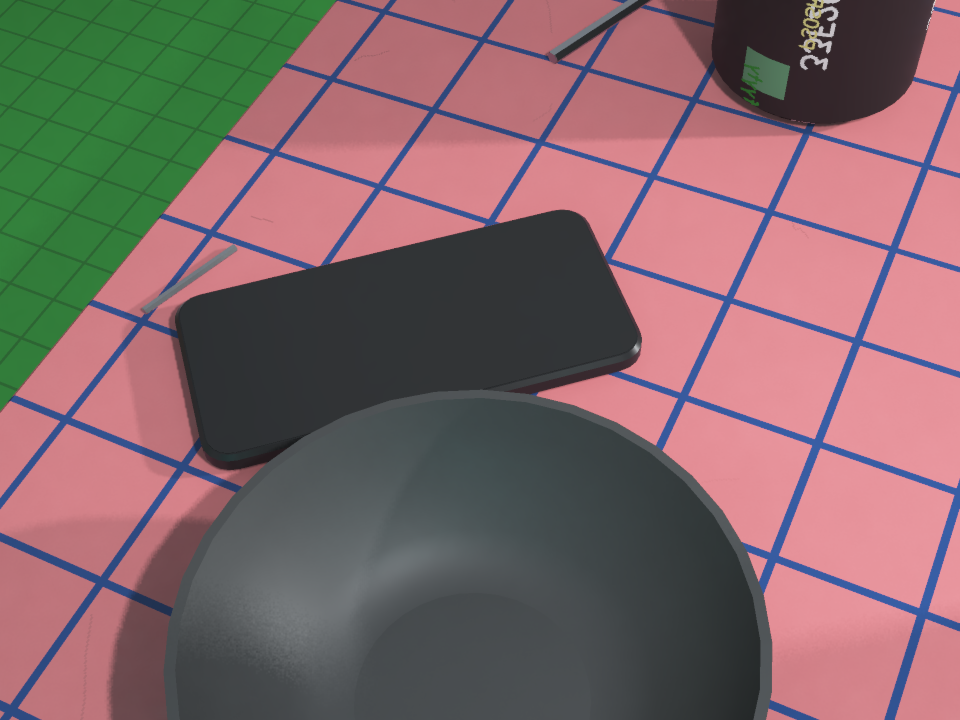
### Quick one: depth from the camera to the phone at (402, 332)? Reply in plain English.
The phone at (402, 332) sits 48 cm from the camera.

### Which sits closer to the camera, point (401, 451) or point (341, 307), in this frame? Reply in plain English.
Between point (401, 451) and point (341, 307), the one closer to the camera is point (401, 451).

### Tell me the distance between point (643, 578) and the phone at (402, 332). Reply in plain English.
Measured in 3D, the distance from point (643, 578) to the phone at (402, 332) is 12 cm.

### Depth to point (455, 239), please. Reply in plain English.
Looking through the camera, point (455, 239) is about 50 cm away.

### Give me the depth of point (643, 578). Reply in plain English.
The depth of point (643, 578) is 41 cm.

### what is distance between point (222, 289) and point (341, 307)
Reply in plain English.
The actual distance between point (222, 289) and point (341, 307) is close to 4 cm.

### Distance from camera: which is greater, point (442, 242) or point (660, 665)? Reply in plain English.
As for point (442, 242) and point (660, 665), the farther away is point (442, 242).

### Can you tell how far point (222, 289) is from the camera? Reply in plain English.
The estimated depth of point (222, 289) from the camera is 49 cm.

